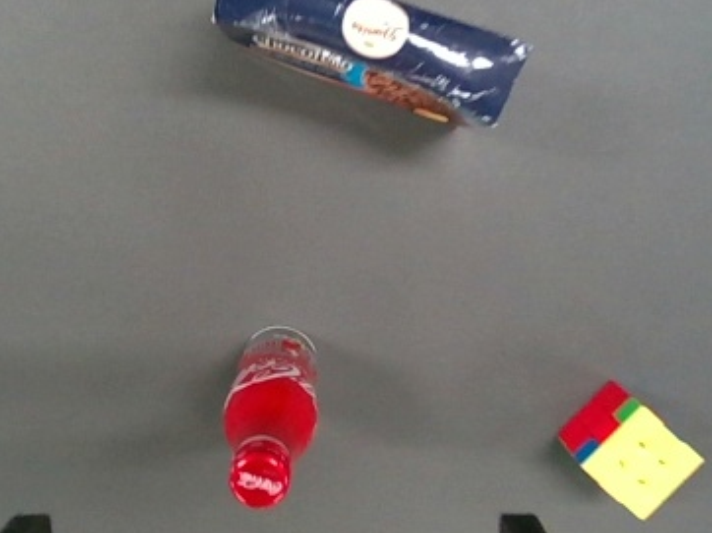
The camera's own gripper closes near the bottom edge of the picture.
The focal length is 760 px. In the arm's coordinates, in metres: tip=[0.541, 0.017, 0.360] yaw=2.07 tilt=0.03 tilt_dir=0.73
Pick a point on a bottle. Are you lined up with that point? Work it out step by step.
Bottle: pixel (270, 410)
Where the gripper would land: (301, 265)
Gap right in the picture ≈ -0.015 m
Gap up in the picture ≈ -0.055 m
Picture right, in the arm's axes = (cos(yaw), sin(yaw)) = (cos(2.07), sin(2.07)) = (-0.479, 0.878)
Picture up, in the arm's axes = (-sin(yaw), cos(yaw)) = (-0.878, -0.479)
Move = gap right · picture right + gap up · picture up = -0.015 · (-0.479, 0.878) + (-0.055) · (-0.878, -0.479) = (0.055, 0.013) m
New position = tip + move = (0.541, 0.017) + (0.055, 0.013) = (0.596, 0.030) m
Distance to move = √(0.055² + 0.013²) = 0.057 m
Lined up (within 0.02 m)? 0.057 ≥ 0.02, so no
